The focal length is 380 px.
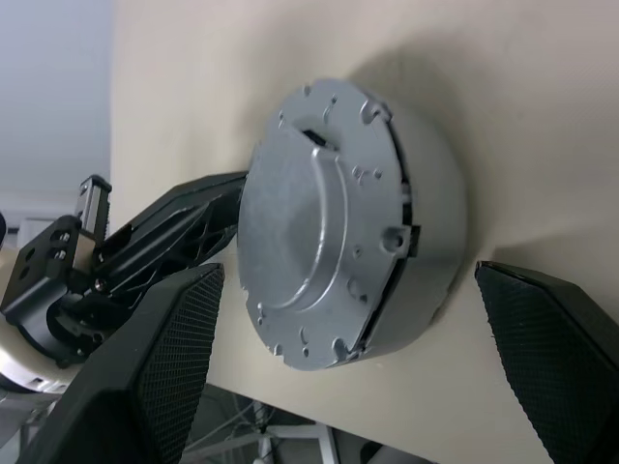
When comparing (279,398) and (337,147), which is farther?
(279,398)

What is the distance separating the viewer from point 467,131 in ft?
0.38

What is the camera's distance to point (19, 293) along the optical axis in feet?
0.50

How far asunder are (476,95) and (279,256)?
77 mm

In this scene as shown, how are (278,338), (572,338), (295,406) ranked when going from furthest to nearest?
1. (295,406)
2. (278,338)
3. (572,338)

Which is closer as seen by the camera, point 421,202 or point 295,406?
point 421,202

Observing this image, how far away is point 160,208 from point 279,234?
0.06 meters

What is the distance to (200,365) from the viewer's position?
8.2cm

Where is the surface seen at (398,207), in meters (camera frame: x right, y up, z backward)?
(0.022, 0.006, -0.088)

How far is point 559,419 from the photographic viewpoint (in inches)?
2.70

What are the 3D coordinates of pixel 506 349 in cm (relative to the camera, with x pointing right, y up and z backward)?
(4.5, -2.6, -8.4)

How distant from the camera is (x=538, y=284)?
0.07 meters

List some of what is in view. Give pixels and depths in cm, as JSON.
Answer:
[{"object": "motor housing", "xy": [430, 233], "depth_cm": 9.4}]

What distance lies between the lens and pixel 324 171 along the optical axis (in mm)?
102

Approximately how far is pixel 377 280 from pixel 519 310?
1.19 inches

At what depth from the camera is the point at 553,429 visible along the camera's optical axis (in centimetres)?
7.0

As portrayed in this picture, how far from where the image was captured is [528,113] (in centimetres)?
10.3

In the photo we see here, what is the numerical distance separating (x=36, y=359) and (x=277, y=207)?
0.13m
